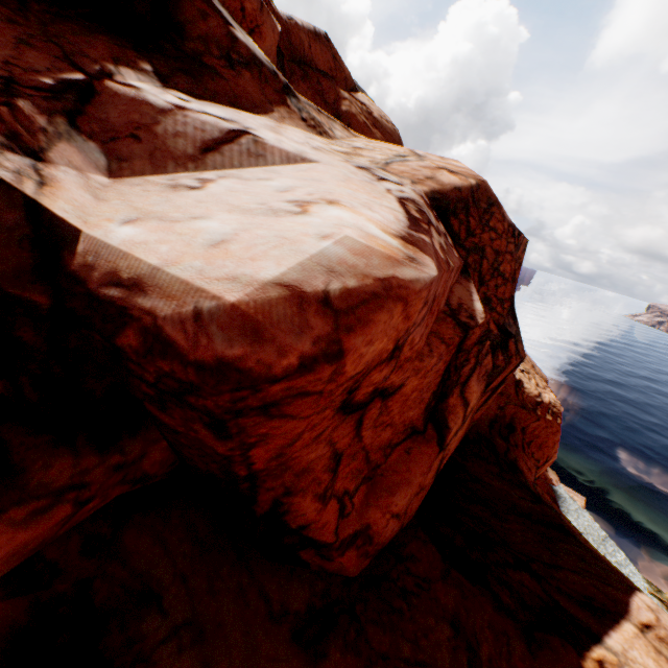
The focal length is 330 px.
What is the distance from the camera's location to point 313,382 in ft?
11.3

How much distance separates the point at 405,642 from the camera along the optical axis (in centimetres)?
548

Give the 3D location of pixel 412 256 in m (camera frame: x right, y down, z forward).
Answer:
(1.07, -1.05, 4.52)

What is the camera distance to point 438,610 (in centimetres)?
612

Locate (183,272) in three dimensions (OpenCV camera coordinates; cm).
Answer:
(-155, -63, 344)

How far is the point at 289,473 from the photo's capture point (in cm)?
481

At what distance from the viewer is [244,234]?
4.08 metres

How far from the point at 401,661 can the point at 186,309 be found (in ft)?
20.5

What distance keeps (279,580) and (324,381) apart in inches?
161

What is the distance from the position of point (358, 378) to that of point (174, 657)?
4047 mm

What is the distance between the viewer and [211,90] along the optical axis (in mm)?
8102

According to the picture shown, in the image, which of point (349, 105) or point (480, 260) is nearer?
point (480, 260)

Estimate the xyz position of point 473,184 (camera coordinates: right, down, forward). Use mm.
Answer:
(3918, -4211, 9391)

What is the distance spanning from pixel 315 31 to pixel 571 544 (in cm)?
2654

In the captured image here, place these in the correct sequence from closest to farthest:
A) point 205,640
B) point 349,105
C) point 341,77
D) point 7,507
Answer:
point 7,507 → point 205,640 → point 349,105 → point 341,77

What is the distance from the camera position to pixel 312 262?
3701mm

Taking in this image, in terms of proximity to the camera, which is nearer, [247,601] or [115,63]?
[247,601]

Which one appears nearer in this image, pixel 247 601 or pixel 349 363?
pixel 349 363

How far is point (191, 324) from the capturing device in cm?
323

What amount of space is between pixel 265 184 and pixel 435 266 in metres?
3.38

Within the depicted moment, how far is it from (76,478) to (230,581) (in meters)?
2.87

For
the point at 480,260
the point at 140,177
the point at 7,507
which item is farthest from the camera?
the point at 480,260

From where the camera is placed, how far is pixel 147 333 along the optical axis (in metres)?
3.38
